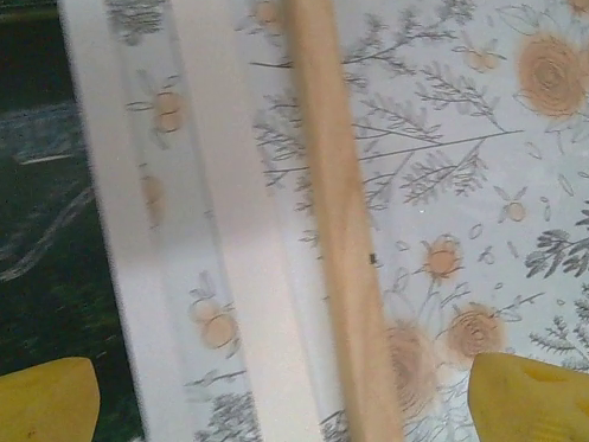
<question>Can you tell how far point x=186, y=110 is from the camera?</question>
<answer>Maybe 18.2 cm.</answer>
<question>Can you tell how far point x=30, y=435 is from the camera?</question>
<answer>Maybe 7.0 cm.</answer>
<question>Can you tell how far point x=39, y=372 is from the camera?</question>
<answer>Maybe 8.2 cm.</answer>
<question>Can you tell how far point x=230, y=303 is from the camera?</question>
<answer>Maybe 18.0 cm.</answer>
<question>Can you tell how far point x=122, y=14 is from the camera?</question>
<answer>Maybe 17.8 cm.</answer>
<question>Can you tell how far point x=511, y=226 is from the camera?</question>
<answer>Maybe 22.4 cm.</answer>
